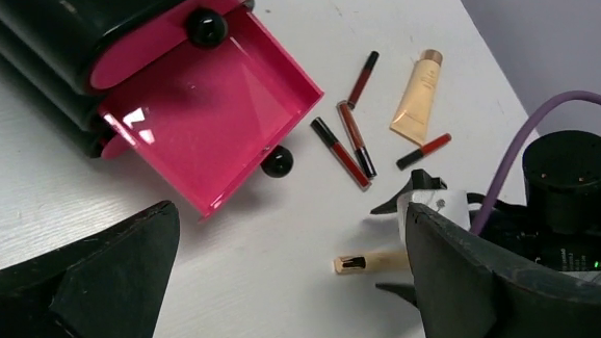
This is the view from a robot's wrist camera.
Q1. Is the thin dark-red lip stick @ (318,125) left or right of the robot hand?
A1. Right.

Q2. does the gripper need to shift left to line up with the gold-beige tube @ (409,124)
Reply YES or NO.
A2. NO.

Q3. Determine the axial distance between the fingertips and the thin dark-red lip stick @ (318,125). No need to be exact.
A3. Around 26 centimeters.

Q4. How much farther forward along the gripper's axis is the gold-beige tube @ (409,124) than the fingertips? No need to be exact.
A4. Around 31 centimeters.

